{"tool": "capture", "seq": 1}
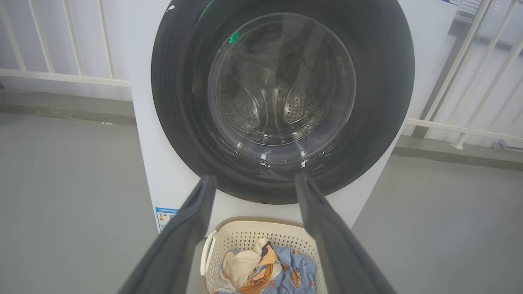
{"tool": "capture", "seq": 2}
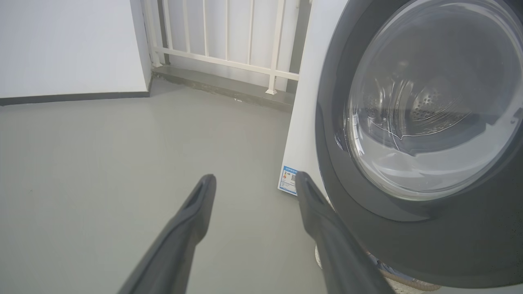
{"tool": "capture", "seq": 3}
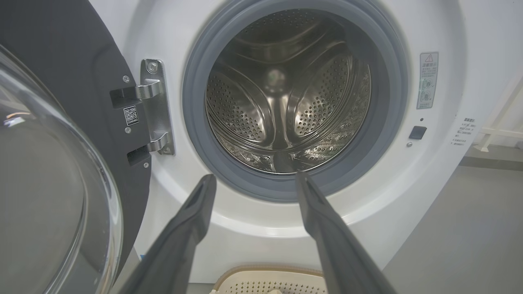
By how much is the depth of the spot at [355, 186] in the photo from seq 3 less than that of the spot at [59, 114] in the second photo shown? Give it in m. 0.758
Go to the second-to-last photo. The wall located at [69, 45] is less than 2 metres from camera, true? yes
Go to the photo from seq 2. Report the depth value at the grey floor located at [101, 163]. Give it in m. 0.823
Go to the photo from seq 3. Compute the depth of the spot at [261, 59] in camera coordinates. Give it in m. 0.541
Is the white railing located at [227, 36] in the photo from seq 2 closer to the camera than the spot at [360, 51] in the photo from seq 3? no
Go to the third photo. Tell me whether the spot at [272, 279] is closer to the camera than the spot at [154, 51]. no
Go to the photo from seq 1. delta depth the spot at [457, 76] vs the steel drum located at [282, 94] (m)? 0.629
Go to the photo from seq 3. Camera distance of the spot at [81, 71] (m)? 0.163
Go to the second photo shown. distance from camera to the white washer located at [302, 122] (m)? 0.579
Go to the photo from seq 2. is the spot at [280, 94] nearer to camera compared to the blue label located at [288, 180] no
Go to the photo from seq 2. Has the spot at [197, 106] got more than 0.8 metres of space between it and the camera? yes
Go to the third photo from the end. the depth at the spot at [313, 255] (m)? 0.538
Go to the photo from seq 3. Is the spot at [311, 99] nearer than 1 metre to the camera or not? yes
